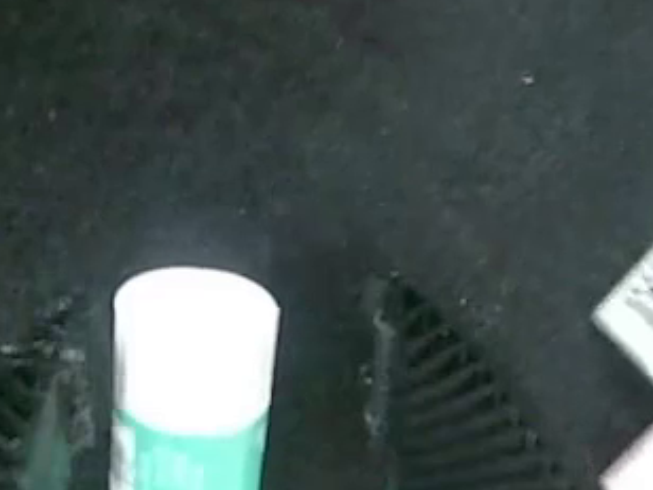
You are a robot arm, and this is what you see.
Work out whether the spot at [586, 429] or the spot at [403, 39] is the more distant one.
spot at [586, 429]
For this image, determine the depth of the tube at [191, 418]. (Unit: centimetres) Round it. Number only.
11
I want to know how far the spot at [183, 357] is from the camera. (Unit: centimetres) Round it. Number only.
11
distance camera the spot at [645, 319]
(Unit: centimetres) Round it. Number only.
14
